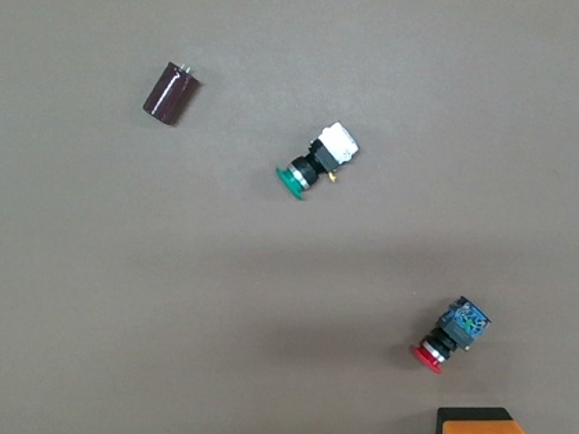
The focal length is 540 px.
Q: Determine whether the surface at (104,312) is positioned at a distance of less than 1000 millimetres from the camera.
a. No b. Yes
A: b
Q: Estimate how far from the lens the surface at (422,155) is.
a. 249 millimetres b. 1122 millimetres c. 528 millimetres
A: c
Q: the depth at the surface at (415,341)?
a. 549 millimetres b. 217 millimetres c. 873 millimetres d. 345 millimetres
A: a
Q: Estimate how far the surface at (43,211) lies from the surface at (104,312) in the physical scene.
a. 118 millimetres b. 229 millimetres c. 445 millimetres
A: a
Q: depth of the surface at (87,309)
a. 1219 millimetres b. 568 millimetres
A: b
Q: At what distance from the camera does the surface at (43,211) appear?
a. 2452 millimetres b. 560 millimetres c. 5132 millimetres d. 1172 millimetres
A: b
